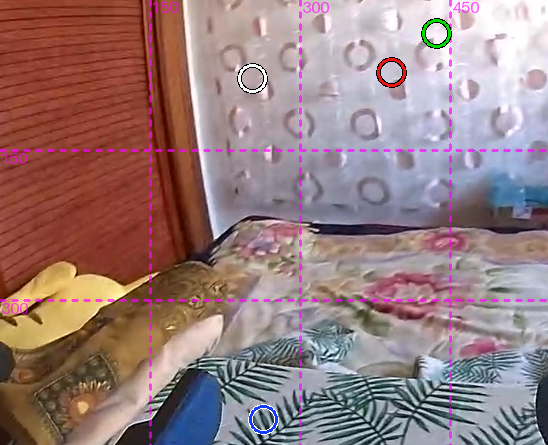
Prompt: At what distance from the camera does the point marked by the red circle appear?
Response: 1.95 meters

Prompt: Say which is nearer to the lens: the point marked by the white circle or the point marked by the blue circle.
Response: the point marked by the blue circle

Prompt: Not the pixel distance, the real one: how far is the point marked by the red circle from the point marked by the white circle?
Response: 0.65 meters

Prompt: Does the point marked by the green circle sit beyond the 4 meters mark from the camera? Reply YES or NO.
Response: NO

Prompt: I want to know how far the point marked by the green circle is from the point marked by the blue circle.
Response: 1.81 meters

